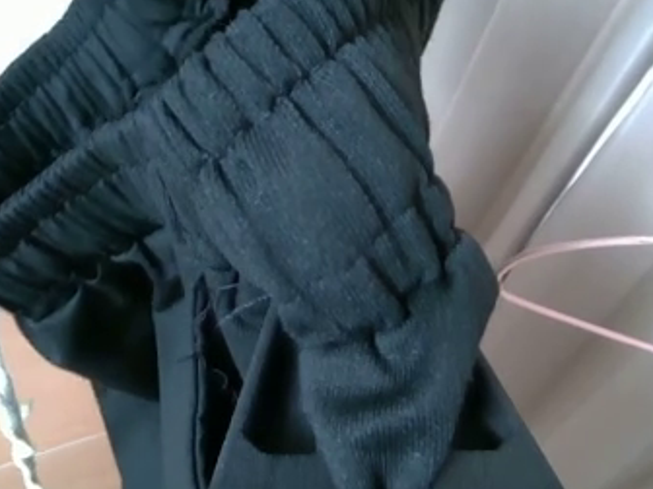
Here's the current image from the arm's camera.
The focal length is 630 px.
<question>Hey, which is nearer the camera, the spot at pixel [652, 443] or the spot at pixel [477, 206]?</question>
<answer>the spot at pixel [652, 443]</answer>
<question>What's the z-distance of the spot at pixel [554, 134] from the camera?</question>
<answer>823 mm</answer>
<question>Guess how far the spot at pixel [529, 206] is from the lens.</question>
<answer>887 mm</answer>
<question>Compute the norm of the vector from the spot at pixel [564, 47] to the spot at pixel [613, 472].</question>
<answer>575 mm</answer>
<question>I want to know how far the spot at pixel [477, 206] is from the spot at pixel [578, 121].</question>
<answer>220 mm</answer>
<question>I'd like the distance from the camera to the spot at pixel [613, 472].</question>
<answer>869 mm</answer>
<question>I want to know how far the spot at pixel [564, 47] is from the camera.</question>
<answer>778 mm</answer>
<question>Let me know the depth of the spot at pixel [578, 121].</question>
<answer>791 mm</answer>
